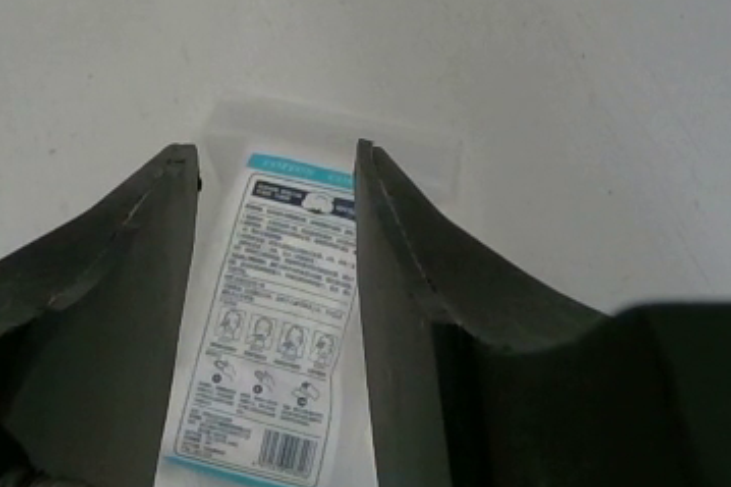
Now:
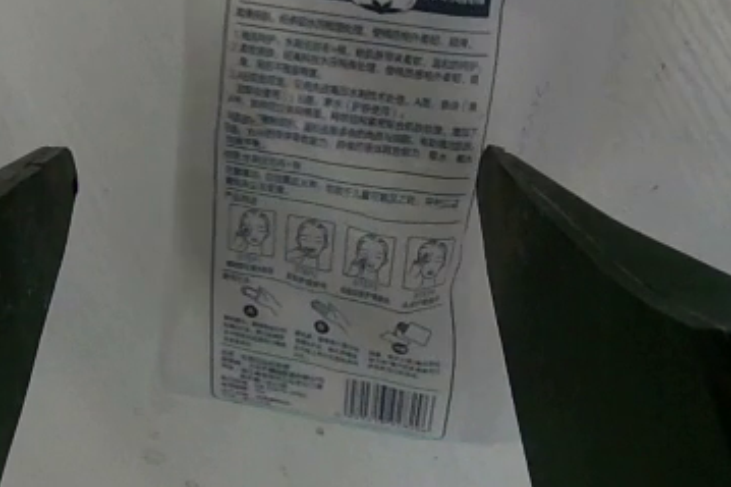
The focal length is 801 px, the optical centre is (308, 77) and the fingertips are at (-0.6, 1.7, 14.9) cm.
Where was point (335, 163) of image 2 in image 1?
[283, 284]
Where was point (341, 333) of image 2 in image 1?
[268, 392]
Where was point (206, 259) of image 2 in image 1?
[198, 343]
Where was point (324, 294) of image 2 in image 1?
[264, 364]
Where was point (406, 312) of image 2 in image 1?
[308, 375]
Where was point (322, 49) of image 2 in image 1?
[285, 227]
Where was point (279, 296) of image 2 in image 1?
[236, 367]
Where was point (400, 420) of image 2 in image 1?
[292, 466]
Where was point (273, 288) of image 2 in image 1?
[234, 361]
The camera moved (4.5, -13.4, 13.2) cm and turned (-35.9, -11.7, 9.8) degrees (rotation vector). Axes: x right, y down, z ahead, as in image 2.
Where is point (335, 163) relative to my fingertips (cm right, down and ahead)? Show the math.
In image 1: (283, 284)
Lens distortion: small
With the camera's turn undone = (283, 284) rotated by (35.9, 11.7, -9.8) degrees = (447, -251)
Shift in y = -251 - 163 = -414 px
Pixels from centre = -251 - 77 = -328 px
Depth = (focal length * move down - pixels from centre * move ahead) / shift = (801 * (-13.4) - (-328) * 13.2) / (-414) = (-10733.4 - (-4329.6)) / (-414) = -6403.8 / (-414) = 15.5 cm
Right of the camera = (x - centre x) * depth / focal length = (335 - 308) * 15.5 / 801 = 0.5 cm
Down from the camera = (y - centre y) * depth / focal length = (163 - 77) * 15.5 / 801 = 1.7 cm
From the fingertips = (right, down, depth) - fingertips = (0.5, 1.7, 15.5) - (-0.6, 1.7, 14.9) = (1.1, 0.0, 0.6) cm
Between the fingers? yes
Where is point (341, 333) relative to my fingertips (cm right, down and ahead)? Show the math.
In image 1: (268, 392)
Lens distortion: small
With the camera's turn undone = (268, 392) rotated by (35.9, 11.7, -9.8) degrees = (445, -140)
Shift in y = -140 - 333 = -473 px
Pixels from centre = -140 - 77 = -217 px
Depth = (focal length * move down - pixels from centre * move ahead) / shift = (801 * (-13.4) - (-217) * 13.2) / (-473) = (-10733.4 - (-2864.4)) / (-473) = -7869 / (-473) = 16.6 cm
Right of the camera = (x - centre x) * depth / focal length = (341 - 308) * 16.6 / 801 = 0.7 cm
Down from the camera = (y - centre y) * depth / focal length = (333 - 77) * 16.6 / 801 = 5.3 cm
From the fingertips = (right, down, depth) - fingertips = (0.7, 5.3, 16.6) - (-0.6, 1.7, 14.9) = (1.3, 3.6, 1.7) cm
Between the fingers? no
